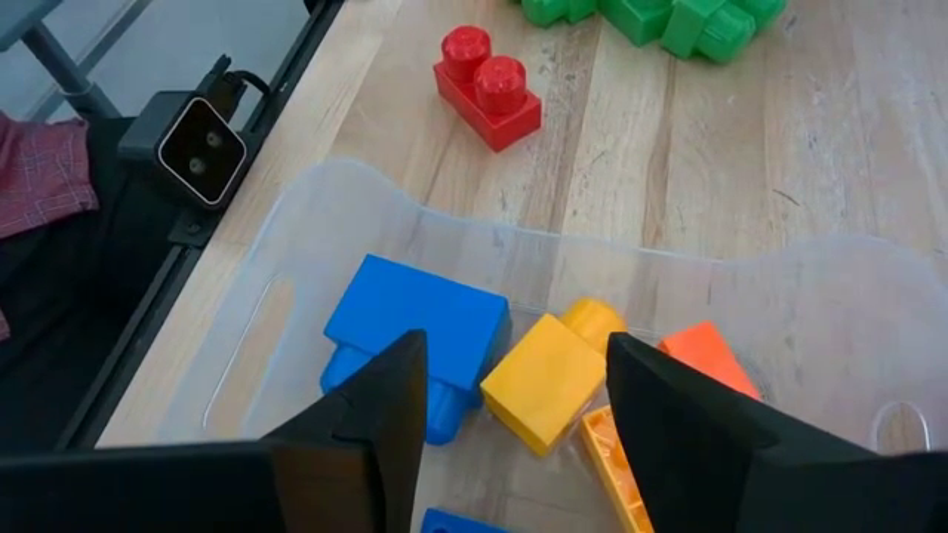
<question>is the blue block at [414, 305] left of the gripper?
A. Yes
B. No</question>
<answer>A</answer>
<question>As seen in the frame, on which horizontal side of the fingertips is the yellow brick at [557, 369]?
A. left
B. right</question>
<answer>B</answer>
